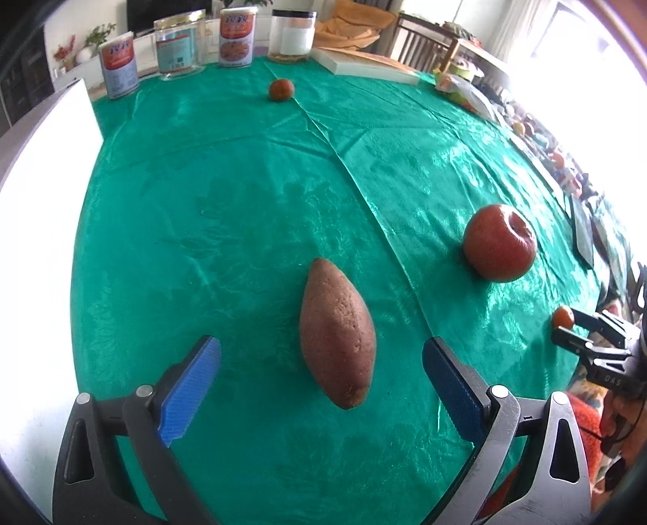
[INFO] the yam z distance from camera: 109 mm
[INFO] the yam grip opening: 36 mm
